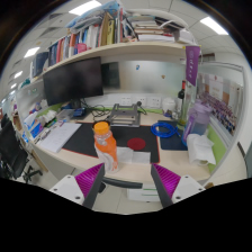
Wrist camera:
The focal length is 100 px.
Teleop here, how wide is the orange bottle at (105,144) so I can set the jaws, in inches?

The orange bottle at (105,144): about 2.5in.

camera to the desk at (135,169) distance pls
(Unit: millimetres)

About 361mm.

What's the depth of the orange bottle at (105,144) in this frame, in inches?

The orange bottle at (105,144) sits about 10.6in away.

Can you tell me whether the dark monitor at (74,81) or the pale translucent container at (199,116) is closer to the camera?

I'd say the pale translucent container.

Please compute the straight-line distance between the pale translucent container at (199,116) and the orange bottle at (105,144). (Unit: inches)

Straight line: 14.1in.

